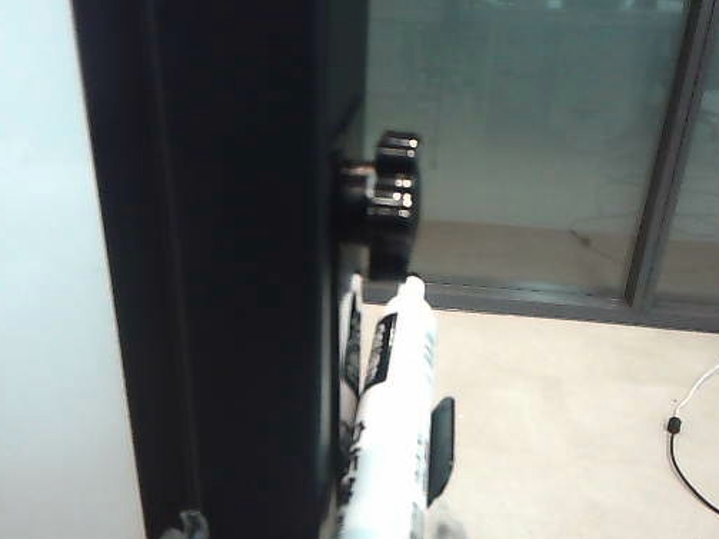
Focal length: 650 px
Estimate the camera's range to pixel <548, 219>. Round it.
72 in
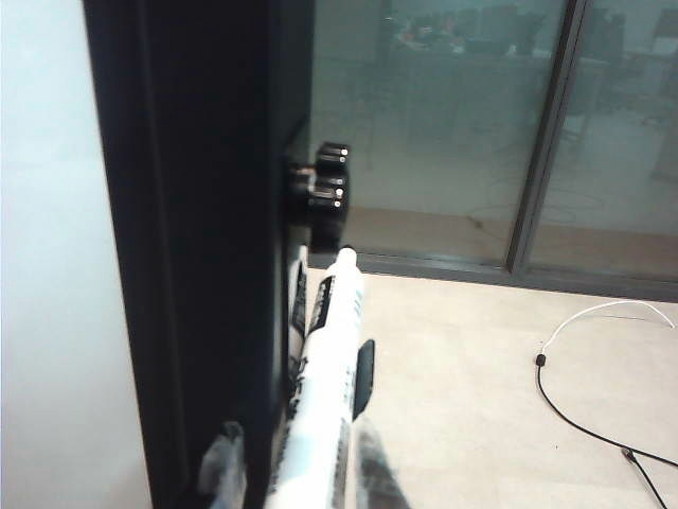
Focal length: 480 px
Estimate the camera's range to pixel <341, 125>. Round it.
68 in
